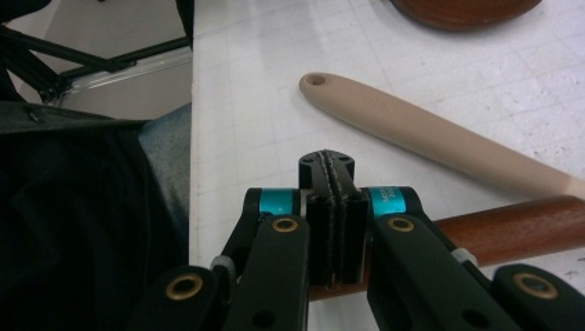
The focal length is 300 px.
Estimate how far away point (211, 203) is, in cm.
16.0
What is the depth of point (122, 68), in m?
1.370
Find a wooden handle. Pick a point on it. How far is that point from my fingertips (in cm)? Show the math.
Where the fingertips would meet: at (316, 182), depth ≈ 11.2 cm
Wooden handle: at (388, 117), depth ≈ 14.3 cm
Ahead = object depth - fingertip depth = 14.3 - 11.2 = 3.1 cm
Right of the fingertips ≈ 3.7 cm
Down from the fingertips ≈ -2.9 cm
Total distance = √(ahead² + right² + down²) = √(3.1² + 3.7² + (-2.9)²) = 5.6 cm
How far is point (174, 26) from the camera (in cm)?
144.9
